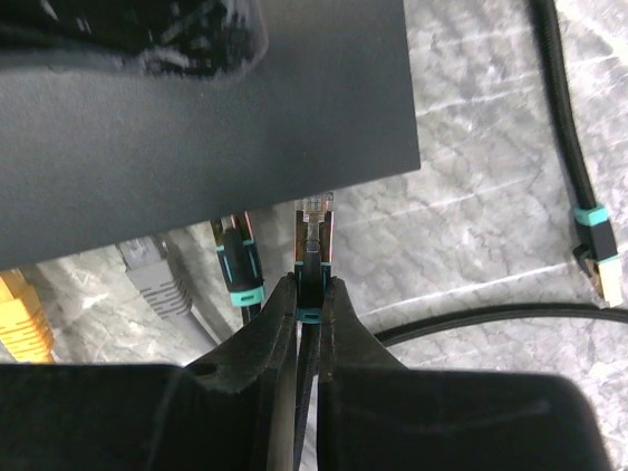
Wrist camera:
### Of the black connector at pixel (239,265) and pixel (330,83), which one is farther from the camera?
The black connector at pixel (239,265), I'd say.

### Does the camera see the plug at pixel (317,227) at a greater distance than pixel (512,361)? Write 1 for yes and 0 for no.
0

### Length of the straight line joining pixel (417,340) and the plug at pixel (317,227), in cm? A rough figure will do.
8 centimeters or so.

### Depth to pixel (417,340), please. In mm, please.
Depth: 184 millimeters.

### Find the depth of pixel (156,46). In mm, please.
I'd estimate 61 millimeters.

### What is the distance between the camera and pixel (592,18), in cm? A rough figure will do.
I'd say 14 centimeters.

